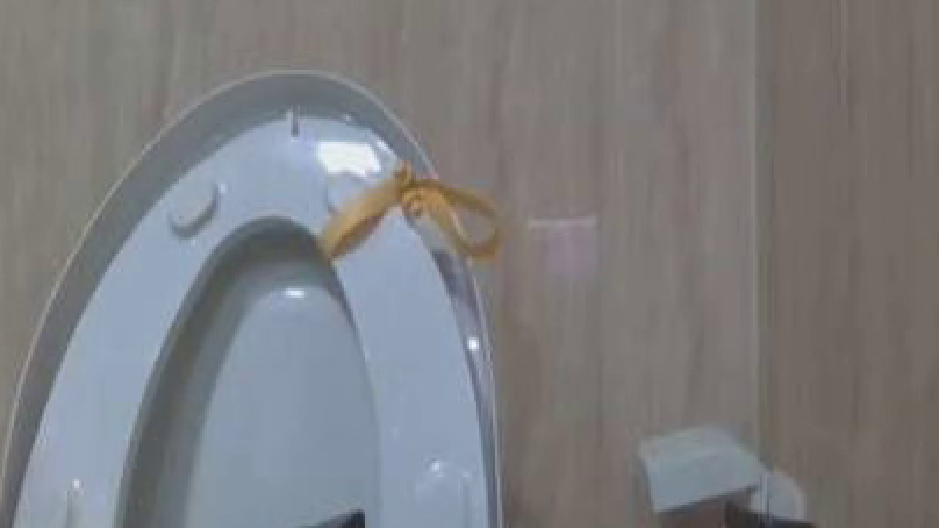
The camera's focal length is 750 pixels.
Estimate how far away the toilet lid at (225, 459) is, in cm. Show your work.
Actual size ≈ 39.0 cm
Opposite edges: (5, 459), (496, 459)
Size in the image = 496 - 5 = 491 px
Depth = focal length · actual size / size in the image = 750 · 39.0 / 491 = 59.6 cm
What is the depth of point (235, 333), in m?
0.649
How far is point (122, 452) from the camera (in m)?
0.580
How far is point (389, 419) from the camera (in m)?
0.575
